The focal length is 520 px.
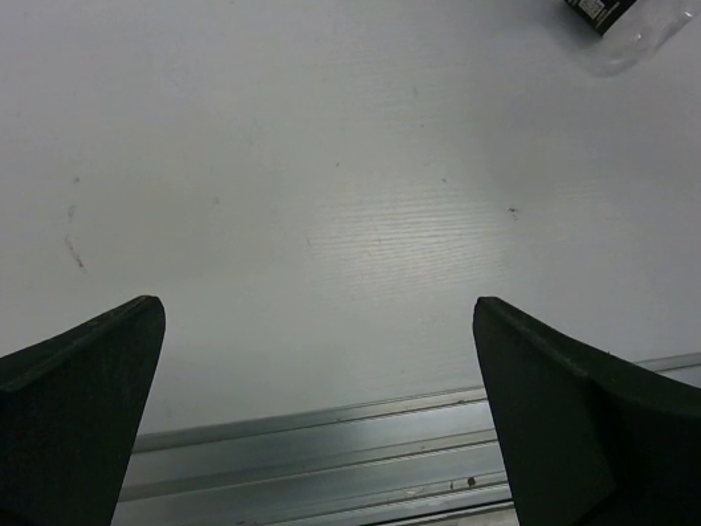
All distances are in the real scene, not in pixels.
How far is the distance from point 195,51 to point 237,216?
0.120 metres

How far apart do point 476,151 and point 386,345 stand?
0.493 ft

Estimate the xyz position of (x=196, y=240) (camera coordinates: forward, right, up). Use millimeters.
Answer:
(339, -101, 15)

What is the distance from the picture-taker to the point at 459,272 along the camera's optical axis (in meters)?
0.359

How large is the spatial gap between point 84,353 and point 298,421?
0.821 ft

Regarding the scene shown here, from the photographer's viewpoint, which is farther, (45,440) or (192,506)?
(192,506)

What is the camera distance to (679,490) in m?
0.063

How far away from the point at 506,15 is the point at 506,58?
0.034m

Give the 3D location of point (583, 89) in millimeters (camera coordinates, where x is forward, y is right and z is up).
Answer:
(382, 173, 129)

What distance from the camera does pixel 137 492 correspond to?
12.71 inches

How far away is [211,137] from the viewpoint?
345 mm

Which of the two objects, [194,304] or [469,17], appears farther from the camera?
[469,17]

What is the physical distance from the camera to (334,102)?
35.8 centimetres

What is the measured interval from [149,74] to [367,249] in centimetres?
19.0

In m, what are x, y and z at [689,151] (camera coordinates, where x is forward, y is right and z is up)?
(0.389, 0.254, 0.084)

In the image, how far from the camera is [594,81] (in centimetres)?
38.4

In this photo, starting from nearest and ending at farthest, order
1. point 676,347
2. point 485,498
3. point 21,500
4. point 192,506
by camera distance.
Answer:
point 21,500, point 192,506, point 485,498, point 676,347

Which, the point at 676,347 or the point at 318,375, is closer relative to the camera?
the point at 318,375

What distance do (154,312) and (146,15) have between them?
11.31 inches

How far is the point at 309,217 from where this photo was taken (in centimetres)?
34.9

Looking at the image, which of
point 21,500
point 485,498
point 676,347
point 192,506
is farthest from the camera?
point 676,347

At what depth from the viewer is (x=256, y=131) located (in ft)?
1.147

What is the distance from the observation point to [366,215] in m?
0.354
